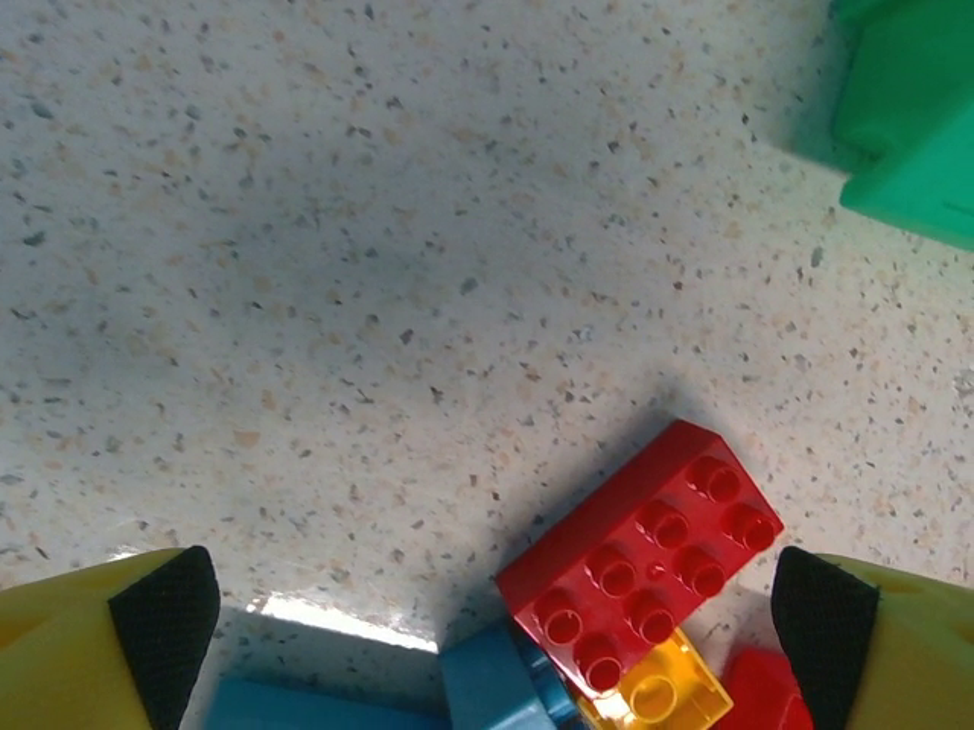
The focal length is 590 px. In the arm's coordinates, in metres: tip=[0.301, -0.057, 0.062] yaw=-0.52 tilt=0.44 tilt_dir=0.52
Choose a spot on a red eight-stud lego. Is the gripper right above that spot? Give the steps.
Red eight-stud lego: pixel (647, 555)
Where the gripper would land: (445, 484)
Gap right in the picture ≈ 0.044 m
Gap up in the picture ≈ -0.015 m
Picture right, in the arm's axes = (cos(yaw), sin(yaw)) = (cos(-0.52), sin(-0.52)) = (0.868, -0.497)
Picture up, in the arm's axes = (-sin(yaw), cos(yaw)) = (0.497, 0.868)
Move = gap right · picture right + gap up · picture up = 0.044 · (0.868, -0.497) + (-0.015) · (0.497, 0.868) = (0.031, -0.035) m
Goal = tip + move = (0.301, -0.057) + (0.031, -0.035) = (0.332, -0.092) m
Distance to move = √(0.031² + (-0.035)²) = 0.047 m
Lined up (within 0.02 m)? 0.047 ≥ 0.02, so no
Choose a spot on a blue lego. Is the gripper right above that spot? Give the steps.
Blue lego: pixel (495, 685)
Where the gripper would land: (445, 484)
Gap right in the picture ≈ 0.008 m
Gap up in the picture ≈ -0.043 m
Picture right, in the arm's axes = (cos(yaw), sin(yaw)) = (cos(-0.52), sin(-0.52)) = (0.868, -0.497)
Picture up, in the arm's axes = (-sin(yaw), cos(yaw)) = (0.497, 0.868)
Move = gap right · picture right + gap up · picture up = 0.008 · (0.868, -0.497) + (-0.043) · (0.497, 0.868) = (-0.014, -0.041) m
Goal = tip + move = (0.301, -0.057) + (-0.014, -0.041) = (0.287, -0.098) m
Distance to move = √((-0.014)² + (-0.041)²) = 0.043 m
Lined up (within 0.02 m)? 0.043 ≥ 0.02, so no
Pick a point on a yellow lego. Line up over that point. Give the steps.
Yellow lego: pixel (655, 697)
Where the gripper would land: (445, 484)
Gap right in the picture ≈ 0.053 m
Gap up in the picture ≈ -0.058 m
Picture right, in the arm's axes = (cos(yaw), sin(yaw)) = (cos(-0.52), sin(-0.52)) = (0.868, -0.497)
Picture up, in the arm's axes = (-sin(yaw), cos(yaw)) = (0.497, 0.868)
Move = gap right · picture right + gap up · picture up = 0.053 · (0.868, -0.497) + (-0.058) · (0.497, 0.868) = (0.017, -0.077) m
Goal = tip + move = (0.301, -0.057) + (0.017, -0.077) = (0.318, -0.134) m
Distance to move = √(0.017² + (-0.077)²) = 0.079 m
Lined up before moving (within 0.02 m)? 0.079 ≥ 0.02, so no
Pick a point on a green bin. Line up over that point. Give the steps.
Green bin: pixel (913, 122)
Where the gripper would land: (445, 484)
Gap right in the picture ≈ 0.094 m
Gap up in the picture ≈ 0.080 m
Picture right, in the arm's axes = (cos(yaw), sin(yaw)) = (cos(-0.52), sin(-0.52)) = (0.868, -0.497)
Picture up, in the arm's axes = (-sin(yaw), cos(yaw)) = (0.497, 0.868)
Move = gap right · picture right + gap up · picture up = 0.094 · (0.868, -0.497) + 0.080 · (0.497, 0.868) = (0.121, 0.023) m
Goal = tip + move = (0.301, -0.057) + (0.121, 0.023) = (0.422, -0.034) m
Distance to move = √(0.121² + 0.023²) = 0.123 m
Lined up before moving (within 0.02 m)? 0.123 ≥ 0.02, so no
